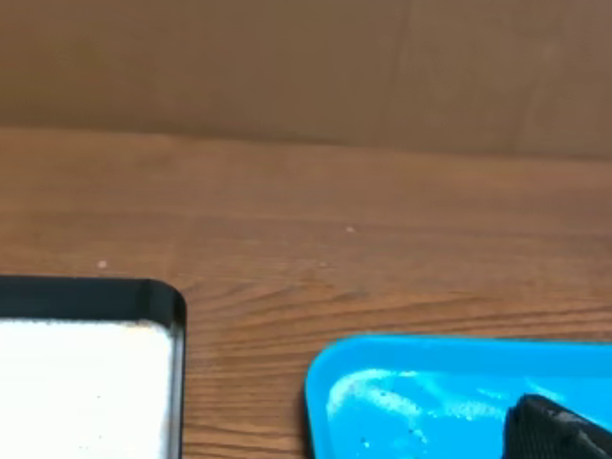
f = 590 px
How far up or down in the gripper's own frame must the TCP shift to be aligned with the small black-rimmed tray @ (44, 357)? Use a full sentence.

In gripper coordinates, the vertical correction needed to align with the small black-rimmed tray @ (44, 357) is 13.3 centimetres down.

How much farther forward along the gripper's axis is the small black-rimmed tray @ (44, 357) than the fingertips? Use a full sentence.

The small black-rimmed tray @ (44, 357) lies ahead of the gripper tips, along the gripper axis, by 17.4 centimetres.

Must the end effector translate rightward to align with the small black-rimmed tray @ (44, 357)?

Nope.

